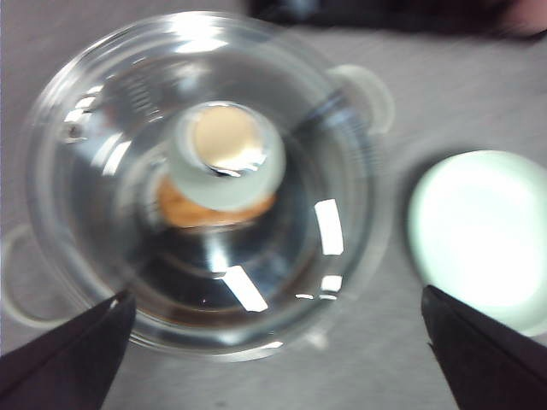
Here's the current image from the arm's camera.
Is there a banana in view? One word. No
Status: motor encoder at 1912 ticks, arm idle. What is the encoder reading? The encoder reads 1912 ticks.
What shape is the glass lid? The glass lid is round.
depth of the point at (475, 272) About 43.4 centimetres from the camera.
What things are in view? There is a pot with a clear lid and a knob, an orange-brown item under the lid, a pale round plate, a dark object at the top, and two dark gripper fingers.
